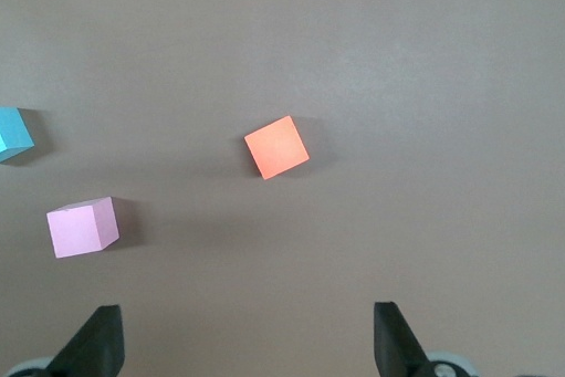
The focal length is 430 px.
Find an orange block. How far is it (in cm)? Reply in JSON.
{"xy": [276, 146], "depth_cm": 52.5}
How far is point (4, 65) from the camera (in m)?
0.587
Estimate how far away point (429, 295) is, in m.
0.591
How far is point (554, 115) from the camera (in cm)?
56.5
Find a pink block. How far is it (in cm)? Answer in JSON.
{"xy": [82, 228], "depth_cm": 53.6}
